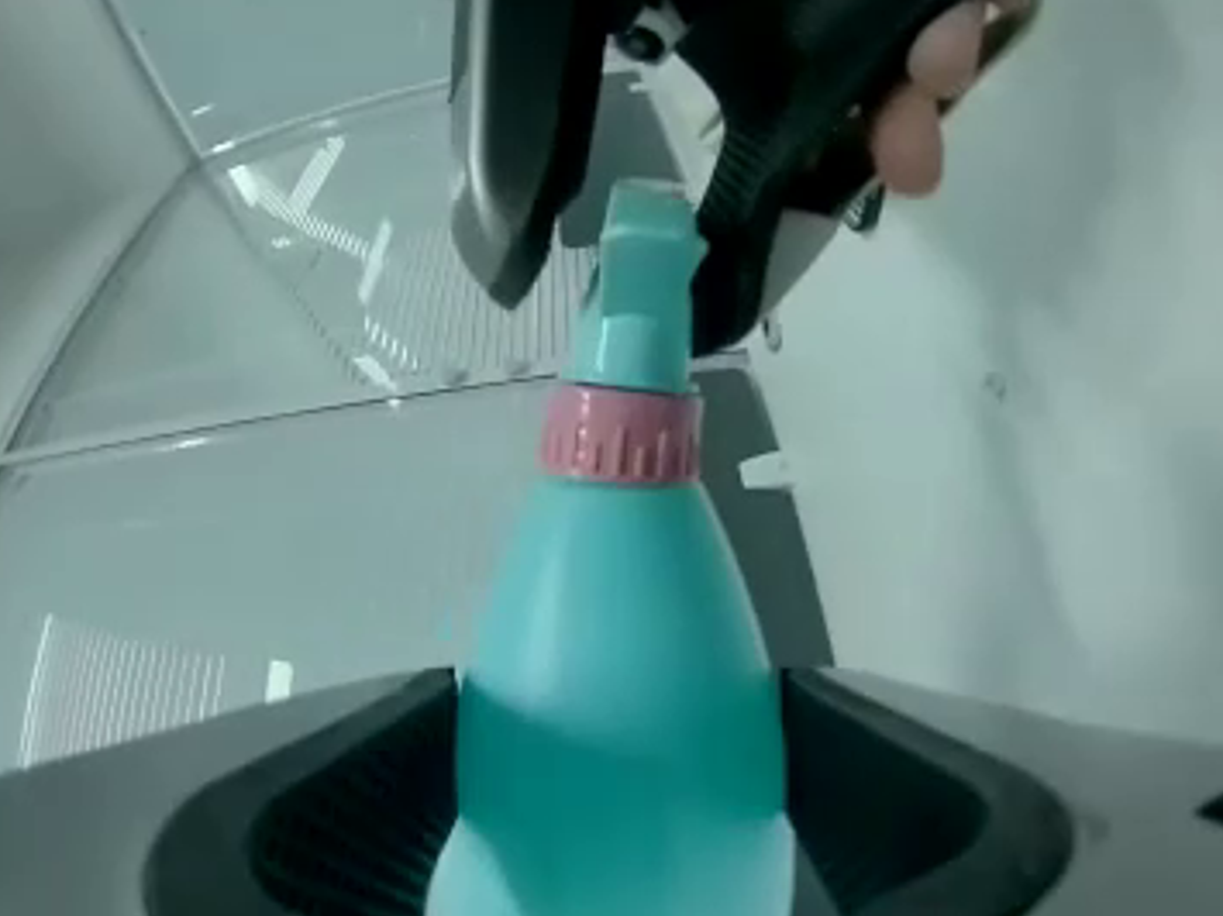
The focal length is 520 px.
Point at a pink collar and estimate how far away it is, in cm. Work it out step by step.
Pixel: (621, 432)
Endpoints: (541, 428), (698, 444)
Span in the image = √((698 − 541)² + (444 − 428)²) = 158 px
Actual span ≈ 2.5 cm
Depth = focal length × actual span ÷ span in the image = 520 × 2.5 ÷ 158 = 8.2 cm
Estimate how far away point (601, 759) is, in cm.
6.8
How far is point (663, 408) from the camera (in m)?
0.079
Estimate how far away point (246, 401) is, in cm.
80.1
